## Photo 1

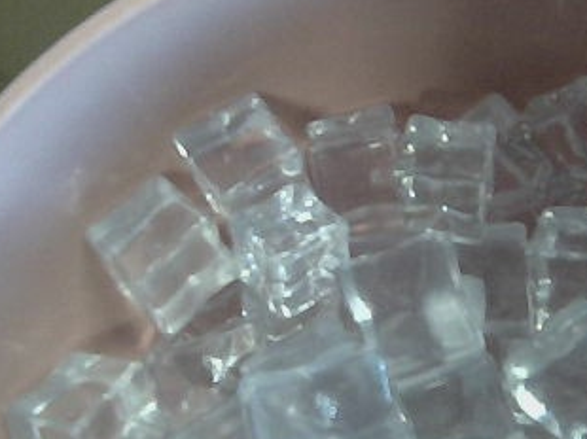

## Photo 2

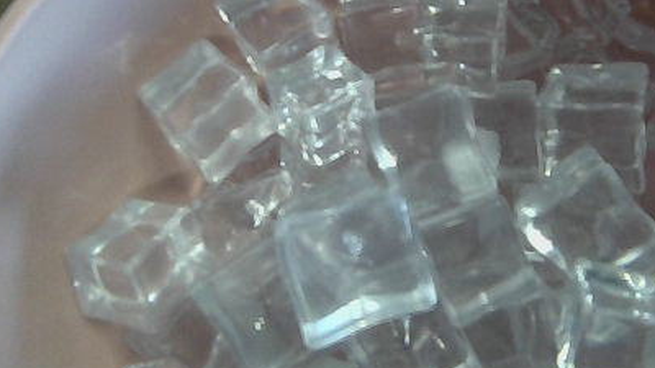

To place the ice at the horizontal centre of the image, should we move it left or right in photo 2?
right
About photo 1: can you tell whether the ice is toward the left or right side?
left
